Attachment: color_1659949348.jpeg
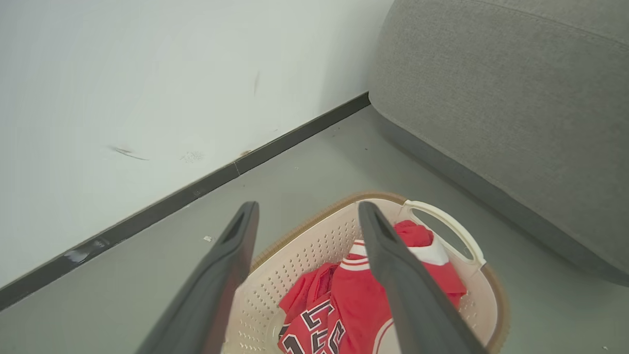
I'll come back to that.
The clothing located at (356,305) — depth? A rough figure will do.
approximately 32 cm
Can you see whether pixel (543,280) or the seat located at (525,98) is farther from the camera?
pixel (543,280)
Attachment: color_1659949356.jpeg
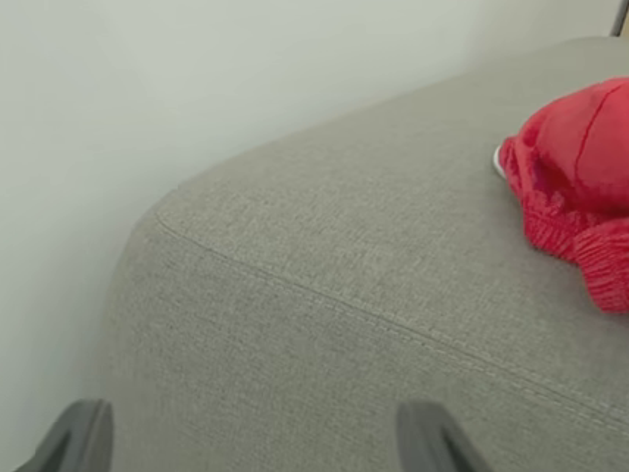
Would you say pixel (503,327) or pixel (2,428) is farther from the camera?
pixel (2,428)
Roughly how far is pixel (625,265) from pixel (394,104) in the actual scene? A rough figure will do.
approximately 34 cm
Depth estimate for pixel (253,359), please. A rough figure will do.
approximately 38 cm
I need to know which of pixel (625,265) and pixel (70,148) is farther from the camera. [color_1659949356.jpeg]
pixel (70,148)
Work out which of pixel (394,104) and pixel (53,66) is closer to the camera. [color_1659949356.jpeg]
pixel (53,66)
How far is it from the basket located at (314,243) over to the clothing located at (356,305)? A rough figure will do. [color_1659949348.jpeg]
approximately 9 cm
